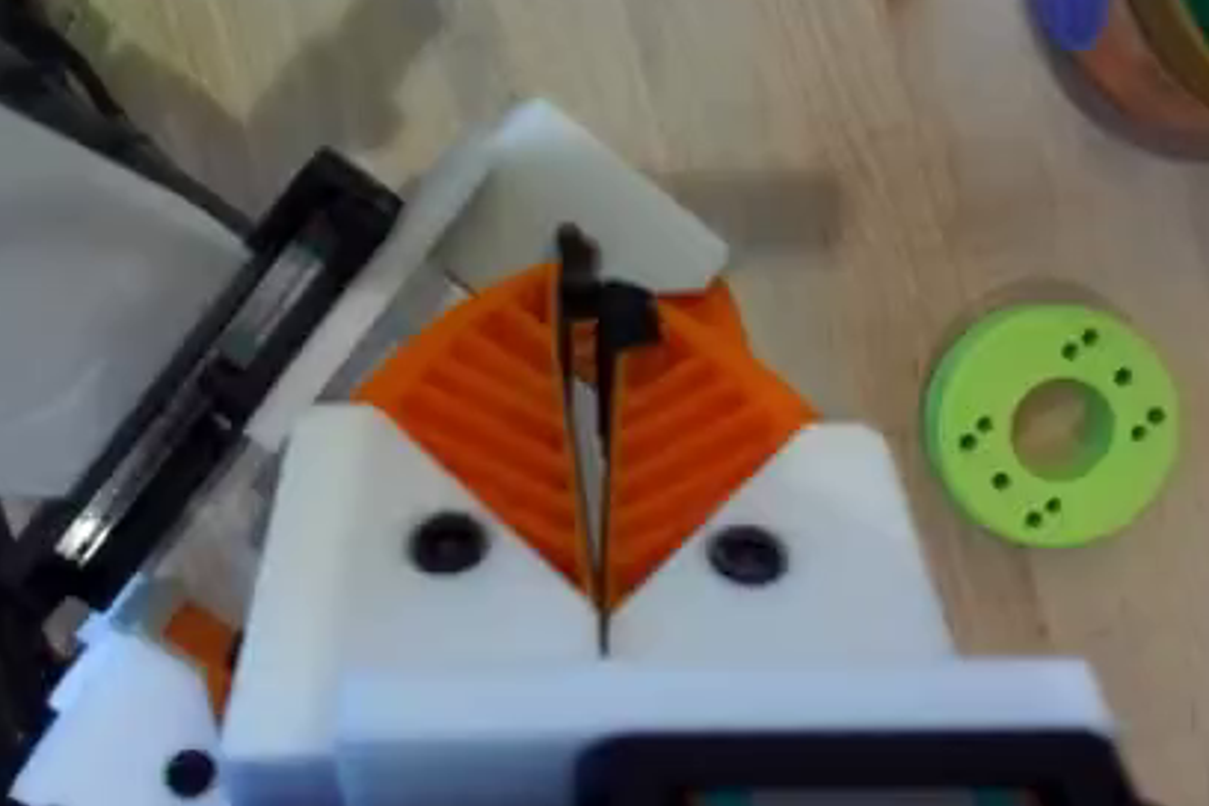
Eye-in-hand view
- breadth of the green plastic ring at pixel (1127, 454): 9.1 cm
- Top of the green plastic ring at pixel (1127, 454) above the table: 2.0 cm
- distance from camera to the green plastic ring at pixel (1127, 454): 38.9 cm
